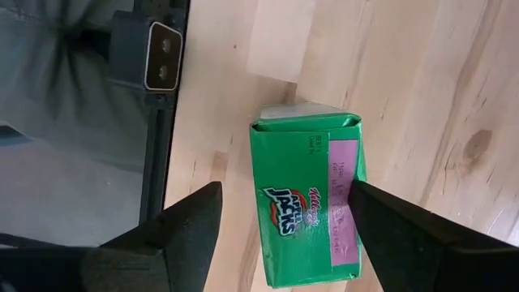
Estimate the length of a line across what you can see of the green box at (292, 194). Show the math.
Real size ≈ 3.7 cm
Opposite edges: (256, 198), (348, 189)
Size in the image = √((348 - 256)² + (198 - 189)²) = 92 px
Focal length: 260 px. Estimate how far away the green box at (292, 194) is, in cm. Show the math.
Distance = focal length · real size / size in the image = 260 · 3.7 / 92 = 10.5 cm
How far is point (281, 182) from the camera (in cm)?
10.5
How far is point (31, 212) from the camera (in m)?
1.036
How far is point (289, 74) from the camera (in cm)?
20.8
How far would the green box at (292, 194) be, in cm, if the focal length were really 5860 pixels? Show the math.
Distance = focal length · real size / size in the image = 5860 · 3.7 / 92 = 235.7 cm
